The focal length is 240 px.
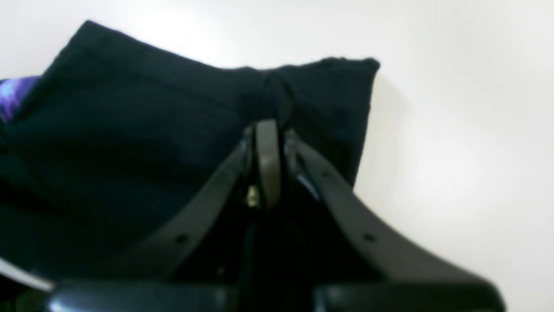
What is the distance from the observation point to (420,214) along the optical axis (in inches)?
5.53

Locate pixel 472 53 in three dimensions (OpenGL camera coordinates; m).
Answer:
(0.115, 0.061, -0.139)

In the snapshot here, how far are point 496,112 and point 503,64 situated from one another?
2.9cm

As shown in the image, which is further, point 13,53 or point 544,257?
point 13,53

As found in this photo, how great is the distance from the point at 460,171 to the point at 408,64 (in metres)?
0.071

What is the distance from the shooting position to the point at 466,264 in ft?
0.445

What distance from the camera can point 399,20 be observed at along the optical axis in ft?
0.478

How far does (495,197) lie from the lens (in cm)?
13.5

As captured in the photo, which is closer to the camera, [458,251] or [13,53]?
[458,251]

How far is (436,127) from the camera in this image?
0.141 meters

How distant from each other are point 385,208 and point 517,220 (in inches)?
2.87

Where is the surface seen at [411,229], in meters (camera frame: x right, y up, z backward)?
(0.079, -0.044, -0.140)

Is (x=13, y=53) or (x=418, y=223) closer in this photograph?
(x=418, y=223)

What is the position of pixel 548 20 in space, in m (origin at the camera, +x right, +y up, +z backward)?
(0.158, 0.079, -0.134)

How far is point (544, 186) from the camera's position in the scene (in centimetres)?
13.1

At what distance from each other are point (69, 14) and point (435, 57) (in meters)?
0.270

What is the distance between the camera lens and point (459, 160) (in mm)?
139

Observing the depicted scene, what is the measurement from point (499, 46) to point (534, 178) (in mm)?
79

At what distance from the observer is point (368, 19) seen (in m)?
0.148

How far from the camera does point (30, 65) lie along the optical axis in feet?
0.616

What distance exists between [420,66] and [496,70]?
4.2 cm
